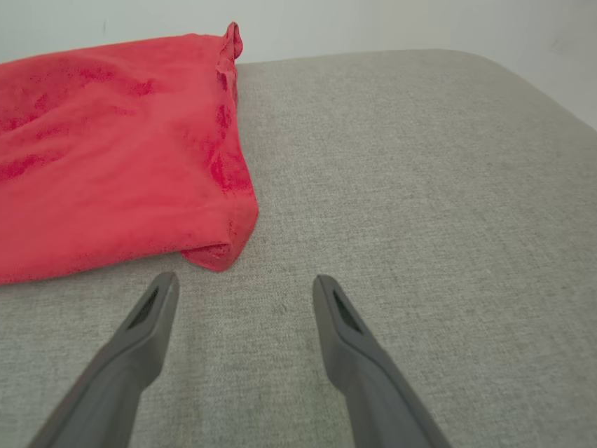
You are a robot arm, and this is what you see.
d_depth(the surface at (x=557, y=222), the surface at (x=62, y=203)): 37 millimeters.
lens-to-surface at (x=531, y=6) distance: 568 millimeters.
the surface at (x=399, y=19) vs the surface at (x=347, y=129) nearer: The surface at (x=347, y=129).
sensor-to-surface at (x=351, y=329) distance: 89 millimeters.
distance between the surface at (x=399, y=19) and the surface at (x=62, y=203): 544 millimeters.
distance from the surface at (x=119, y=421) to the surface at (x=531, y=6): 720 millimeters.
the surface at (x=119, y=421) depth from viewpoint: 61 millimeters.
